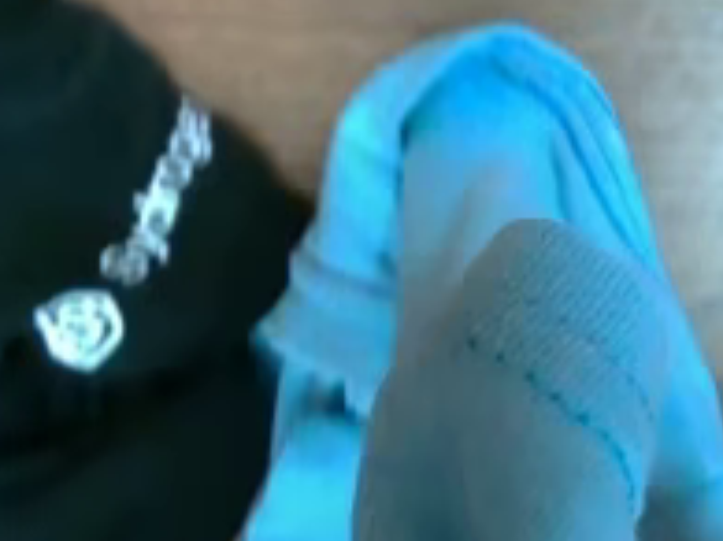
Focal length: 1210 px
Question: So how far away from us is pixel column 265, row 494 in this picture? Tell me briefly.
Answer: Pixel column 265, row 494 sits about 272 mm away.

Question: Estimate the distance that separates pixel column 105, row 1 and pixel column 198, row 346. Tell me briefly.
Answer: They're about 86 mm apart.

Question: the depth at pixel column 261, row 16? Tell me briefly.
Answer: Roughly 285 mm.

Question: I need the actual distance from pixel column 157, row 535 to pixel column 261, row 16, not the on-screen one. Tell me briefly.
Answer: About 120 mm.

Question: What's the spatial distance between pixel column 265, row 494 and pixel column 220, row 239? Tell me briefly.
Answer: About 58 mm.

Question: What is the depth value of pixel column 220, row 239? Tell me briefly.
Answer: Looks like 268 mm.

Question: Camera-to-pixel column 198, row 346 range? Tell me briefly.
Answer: Depth: 266 mm.

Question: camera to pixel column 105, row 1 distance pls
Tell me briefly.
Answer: Close to 292 mm.

